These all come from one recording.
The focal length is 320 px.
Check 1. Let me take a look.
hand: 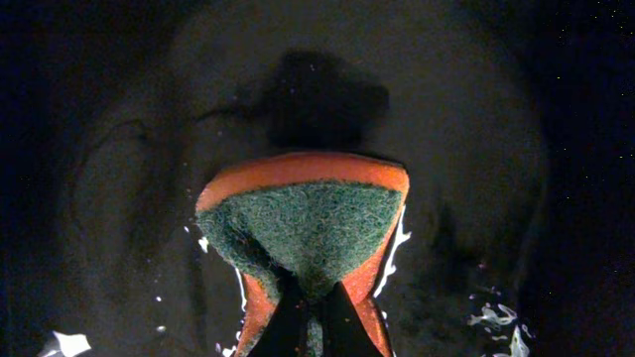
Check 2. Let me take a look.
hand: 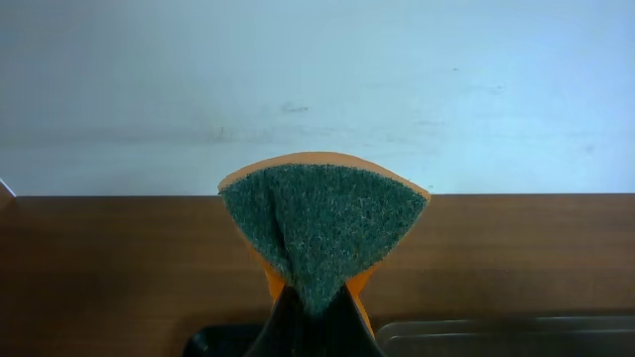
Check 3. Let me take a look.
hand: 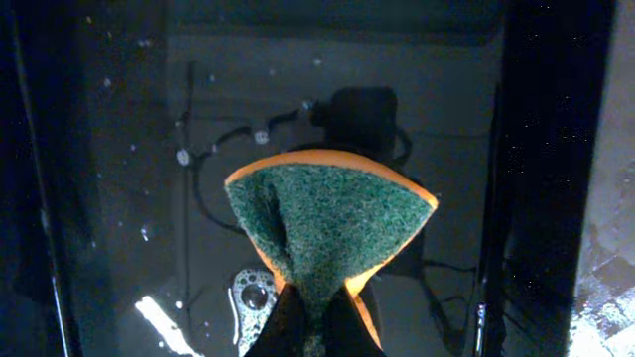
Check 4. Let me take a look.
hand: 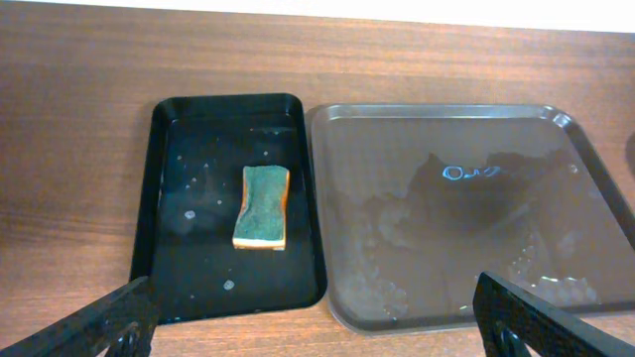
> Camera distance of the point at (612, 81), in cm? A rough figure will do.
57 centimeters
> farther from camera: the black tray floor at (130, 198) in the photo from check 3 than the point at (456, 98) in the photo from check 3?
yes
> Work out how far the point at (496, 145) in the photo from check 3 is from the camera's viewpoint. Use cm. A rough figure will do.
11 centimeters
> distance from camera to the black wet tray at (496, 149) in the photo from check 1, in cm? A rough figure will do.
11 centimeters
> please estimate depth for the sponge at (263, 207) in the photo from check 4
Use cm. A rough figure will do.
35 centimeters
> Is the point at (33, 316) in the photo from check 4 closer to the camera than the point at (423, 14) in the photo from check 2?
yes
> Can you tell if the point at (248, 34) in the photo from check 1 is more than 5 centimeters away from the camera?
yes
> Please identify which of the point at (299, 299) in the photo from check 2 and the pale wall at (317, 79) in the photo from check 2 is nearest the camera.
the point at (299, 299) in the photo from check 2
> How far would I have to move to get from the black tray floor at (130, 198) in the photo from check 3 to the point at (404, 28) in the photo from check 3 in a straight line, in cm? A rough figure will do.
12 centimeters
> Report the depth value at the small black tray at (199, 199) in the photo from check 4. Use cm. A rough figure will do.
38 centimeters
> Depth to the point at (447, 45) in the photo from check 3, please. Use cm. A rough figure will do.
11 centimeters
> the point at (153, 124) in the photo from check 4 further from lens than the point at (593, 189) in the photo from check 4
no
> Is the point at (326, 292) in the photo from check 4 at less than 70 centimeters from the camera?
yes
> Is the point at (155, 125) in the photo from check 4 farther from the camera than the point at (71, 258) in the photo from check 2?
no
